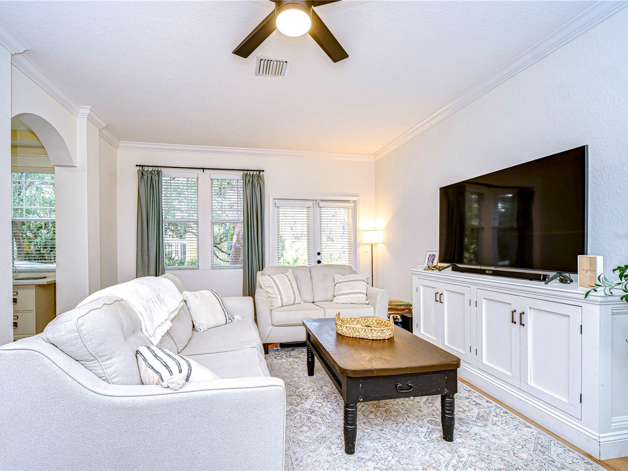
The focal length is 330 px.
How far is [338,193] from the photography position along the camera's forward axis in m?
5.72

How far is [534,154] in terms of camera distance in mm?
2735

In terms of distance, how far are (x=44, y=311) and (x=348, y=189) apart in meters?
4.61

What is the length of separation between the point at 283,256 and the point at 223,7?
386 centimetres

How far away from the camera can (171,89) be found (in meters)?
3.17

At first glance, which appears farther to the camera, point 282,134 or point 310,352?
point 282,134

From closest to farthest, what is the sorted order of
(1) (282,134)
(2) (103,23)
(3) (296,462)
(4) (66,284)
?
1. (3) (296,462)
2. (2) (103,23)
3. (4) (66,284)
4. (1) (282,134)

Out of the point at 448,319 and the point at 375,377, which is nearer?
the point at 375,377

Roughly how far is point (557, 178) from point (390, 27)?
1.53 metres

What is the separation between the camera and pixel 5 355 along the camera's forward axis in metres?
1.22

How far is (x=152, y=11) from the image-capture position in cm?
211

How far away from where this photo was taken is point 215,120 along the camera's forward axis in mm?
4023

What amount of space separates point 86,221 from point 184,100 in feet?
5.69

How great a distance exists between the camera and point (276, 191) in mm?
5462

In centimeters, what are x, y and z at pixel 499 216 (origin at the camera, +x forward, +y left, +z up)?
(282, -152, 16)

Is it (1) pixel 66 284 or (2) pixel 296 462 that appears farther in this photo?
(1) pixel 66 284

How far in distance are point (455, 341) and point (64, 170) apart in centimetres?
438

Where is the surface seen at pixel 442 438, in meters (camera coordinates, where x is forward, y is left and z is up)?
(2.05, -0.77, -1.22)

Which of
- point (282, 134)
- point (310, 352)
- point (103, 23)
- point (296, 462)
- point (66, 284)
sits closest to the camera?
point (296, 462)

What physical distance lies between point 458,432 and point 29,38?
3988 millimetres

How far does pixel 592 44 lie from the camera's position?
231cm

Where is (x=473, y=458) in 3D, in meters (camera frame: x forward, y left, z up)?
(1.86, -0.86, -1.21)

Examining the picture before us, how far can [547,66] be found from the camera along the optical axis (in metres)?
2.63
